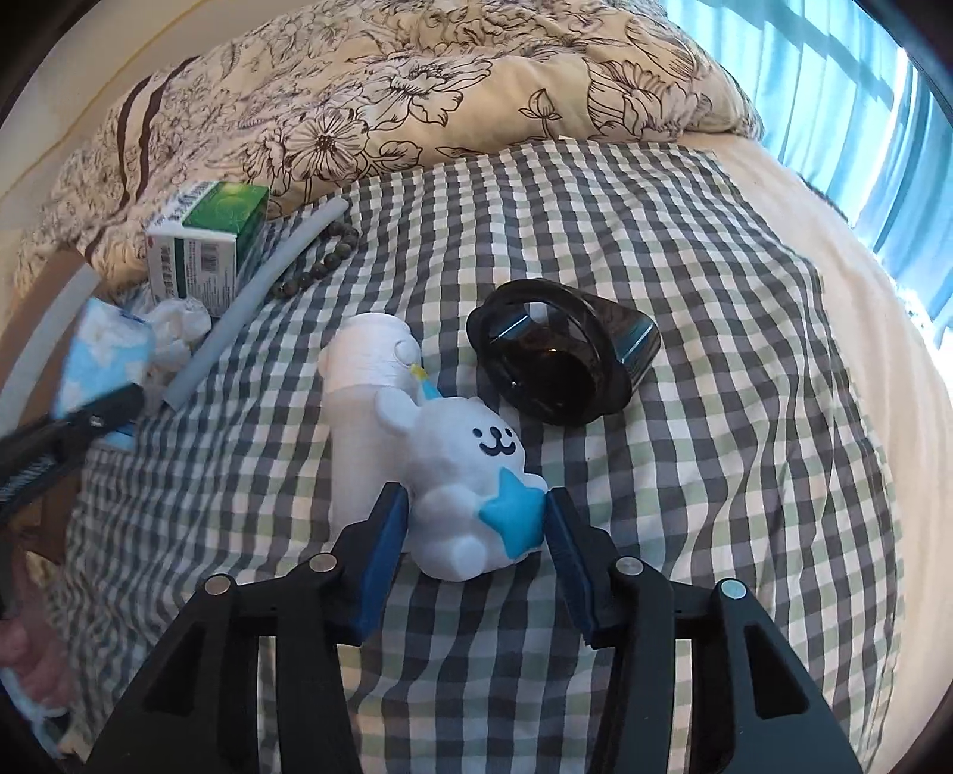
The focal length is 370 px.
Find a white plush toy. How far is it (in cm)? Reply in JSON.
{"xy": [475, 501], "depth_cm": 10.1}
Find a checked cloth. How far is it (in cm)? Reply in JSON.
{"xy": [743, 463], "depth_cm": 11.7}
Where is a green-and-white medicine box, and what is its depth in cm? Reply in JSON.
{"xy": [206, 234], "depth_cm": 18.0}
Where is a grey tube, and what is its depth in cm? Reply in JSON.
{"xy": [243, 310], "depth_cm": 22.2}
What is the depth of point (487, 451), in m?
0.110
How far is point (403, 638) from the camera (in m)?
0.112
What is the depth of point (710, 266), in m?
0.169
